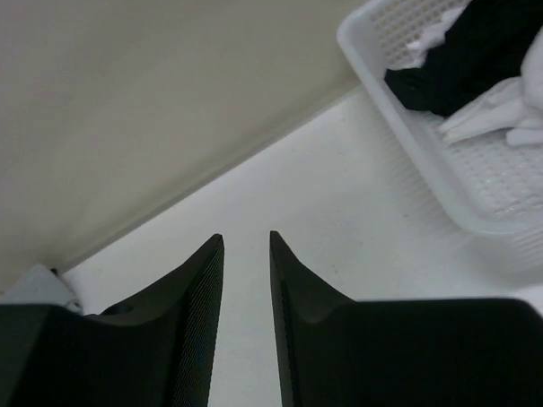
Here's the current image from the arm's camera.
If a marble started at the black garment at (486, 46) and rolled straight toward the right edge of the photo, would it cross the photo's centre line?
no

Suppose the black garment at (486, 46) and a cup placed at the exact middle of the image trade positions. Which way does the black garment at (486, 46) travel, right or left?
left

